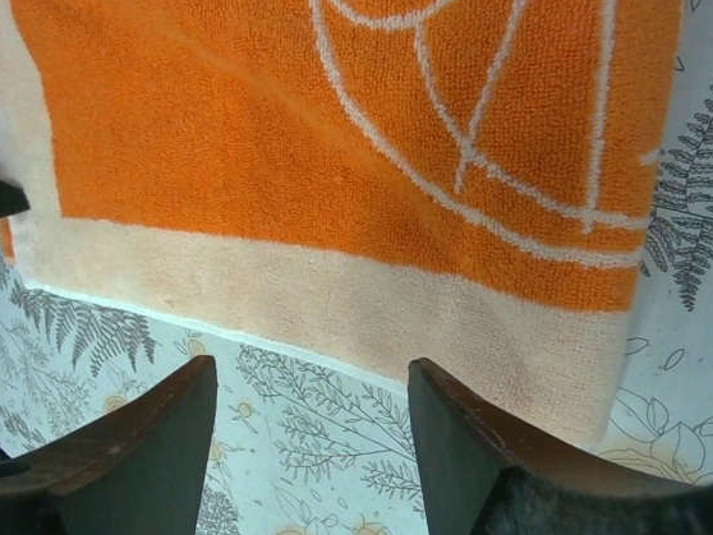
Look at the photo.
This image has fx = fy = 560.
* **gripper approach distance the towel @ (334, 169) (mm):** 87
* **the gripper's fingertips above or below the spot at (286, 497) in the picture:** above
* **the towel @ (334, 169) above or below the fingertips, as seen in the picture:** above
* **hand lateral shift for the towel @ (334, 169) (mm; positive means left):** -8
